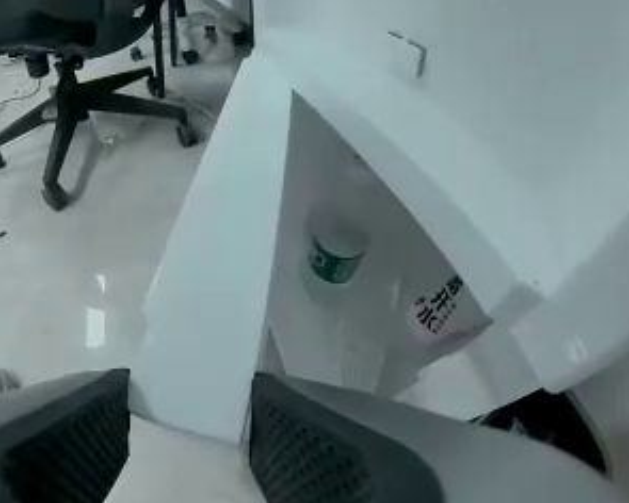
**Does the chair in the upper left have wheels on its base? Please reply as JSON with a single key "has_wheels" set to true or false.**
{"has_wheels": true}

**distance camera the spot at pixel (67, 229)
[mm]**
approximately 558 millimeters

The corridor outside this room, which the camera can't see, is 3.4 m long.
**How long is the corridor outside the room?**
The corridor outside the room is 3.4 m long.

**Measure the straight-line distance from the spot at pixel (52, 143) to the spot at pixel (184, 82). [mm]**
approximately 636 millimeters

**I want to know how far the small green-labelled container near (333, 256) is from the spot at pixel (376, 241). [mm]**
approximately 51 millimeters

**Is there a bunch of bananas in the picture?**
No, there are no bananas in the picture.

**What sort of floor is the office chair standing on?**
It is standing on a pale, shiny floor that reflects the light.

